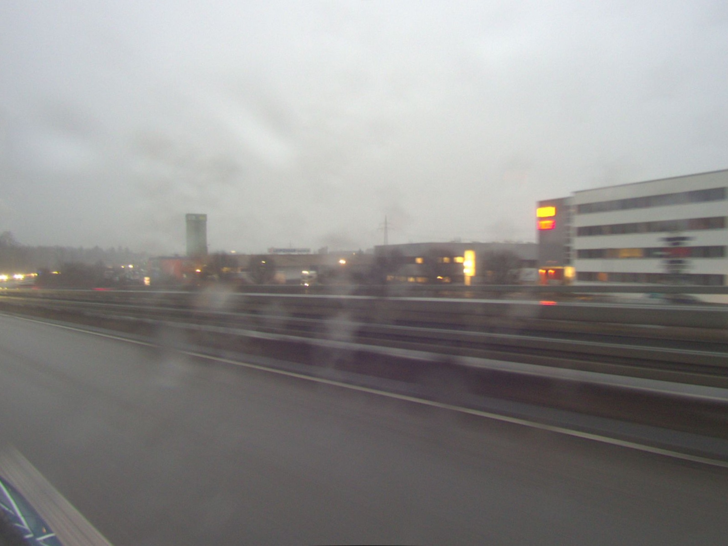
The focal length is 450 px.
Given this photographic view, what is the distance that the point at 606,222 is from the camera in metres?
64.4

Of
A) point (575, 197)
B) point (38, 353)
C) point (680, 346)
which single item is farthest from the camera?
point (575, 197)

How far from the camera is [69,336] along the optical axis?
12667mm

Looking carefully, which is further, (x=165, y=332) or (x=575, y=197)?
(x=575, y=197)

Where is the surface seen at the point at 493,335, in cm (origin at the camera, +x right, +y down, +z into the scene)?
(167, 78, 583)

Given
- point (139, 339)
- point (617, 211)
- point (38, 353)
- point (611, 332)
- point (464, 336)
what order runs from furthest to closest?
point (617, 211), point (139, 339), point (38, 353), point (464, 336), point (611, 332)

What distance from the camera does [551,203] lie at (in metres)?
77.0

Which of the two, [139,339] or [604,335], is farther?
[139,339]

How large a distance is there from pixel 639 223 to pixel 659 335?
6553 cm

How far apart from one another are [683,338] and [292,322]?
5.98 meters

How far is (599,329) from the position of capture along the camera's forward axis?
5.50m

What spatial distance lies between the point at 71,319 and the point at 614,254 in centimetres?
6573

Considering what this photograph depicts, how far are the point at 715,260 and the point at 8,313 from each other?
6641cm

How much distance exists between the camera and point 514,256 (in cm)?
5033

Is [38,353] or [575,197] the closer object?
[38,353]

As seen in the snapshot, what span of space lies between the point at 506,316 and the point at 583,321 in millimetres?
931

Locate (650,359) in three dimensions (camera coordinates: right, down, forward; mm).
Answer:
(3021, 885, 4756)

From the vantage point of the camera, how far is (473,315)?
6.34m

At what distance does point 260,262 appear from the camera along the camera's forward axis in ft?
252

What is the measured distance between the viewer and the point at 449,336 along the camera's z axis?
6.30 meters

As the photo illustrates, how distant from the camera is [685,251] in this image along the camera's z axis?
4073 centimetres

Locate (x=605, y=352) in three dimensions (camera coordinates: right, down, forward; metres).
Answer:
(2.66, 0.85, 4.97)

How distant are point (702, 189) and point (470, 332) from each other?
62.6m
